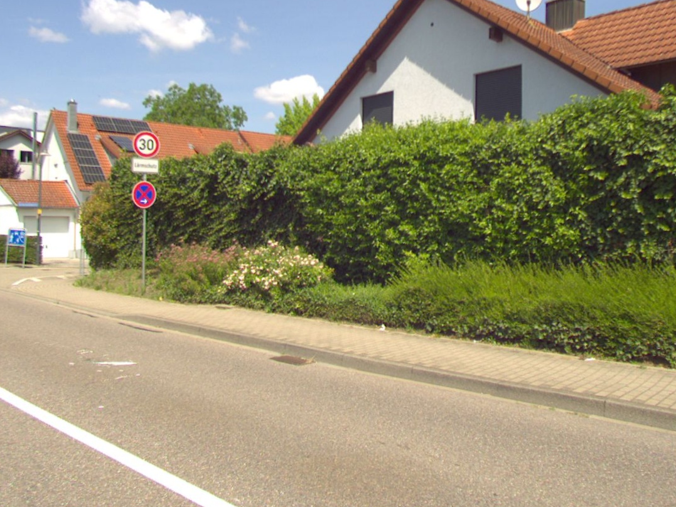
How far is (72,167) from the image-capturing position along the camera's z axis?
112 ft

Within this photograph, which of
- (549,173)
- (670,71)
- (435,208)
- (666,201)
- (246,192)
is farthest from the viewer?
(670,71)

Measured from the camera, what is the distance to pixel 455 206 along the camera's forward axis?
9266mm

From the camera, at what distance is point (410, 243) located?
9.86 meters

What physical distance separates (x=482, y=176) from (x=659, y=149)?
8.15 ft

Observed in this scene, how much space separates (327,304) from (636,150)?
190 inches

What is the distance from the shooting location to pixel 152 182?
14810 millimetres

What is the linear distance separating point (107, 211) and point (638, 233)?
14.9 meters

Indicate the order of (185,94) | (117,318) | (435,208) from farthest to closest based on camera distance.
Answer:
(185,94), (117,318), (435,208)

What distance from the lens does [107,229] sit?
18269 mm

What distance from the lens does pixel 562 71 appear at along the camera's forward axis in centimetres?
1358

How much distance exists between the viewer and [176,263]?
13.6 m

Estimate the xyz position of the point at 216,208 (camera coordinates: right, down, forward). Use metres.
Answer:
(-2.79, -1.00, 14.44)

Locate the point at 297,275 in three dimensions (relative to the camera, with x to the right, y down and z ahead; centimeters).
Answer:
(-66, 34, 1044)

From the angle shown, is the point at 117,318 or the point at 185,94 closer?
the point at 117,318

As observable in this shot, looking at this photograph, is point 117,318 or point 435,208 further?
point 117,318

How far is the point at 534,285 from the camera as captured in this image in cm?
833

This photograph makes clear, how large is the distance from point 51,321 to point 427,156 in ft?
23.0

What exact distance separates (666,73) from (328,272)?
10219 millimetres

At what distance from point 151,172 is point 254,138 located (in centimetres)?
3107

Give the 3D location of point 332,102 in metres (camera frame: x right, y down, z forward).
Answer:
(-0.16, -4.56, 19.18)

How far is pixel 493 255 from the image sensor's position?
9.18 metres

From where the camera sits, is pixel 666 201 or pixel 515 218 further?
pixel 515 218
